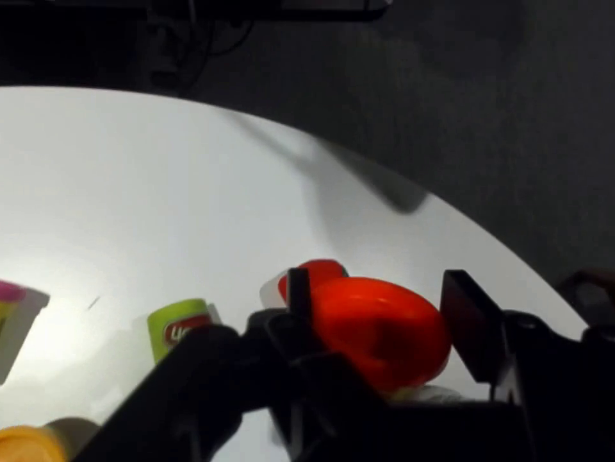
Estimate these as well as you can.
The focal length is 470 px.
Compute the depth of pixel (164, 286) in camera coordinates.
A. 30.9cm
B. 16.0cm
A

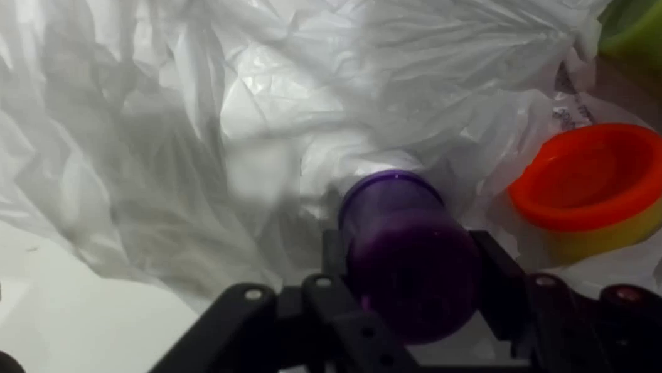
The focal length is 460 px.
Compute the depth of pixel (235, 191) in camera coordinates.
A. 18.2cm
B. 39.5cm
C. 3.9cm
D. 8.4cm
A

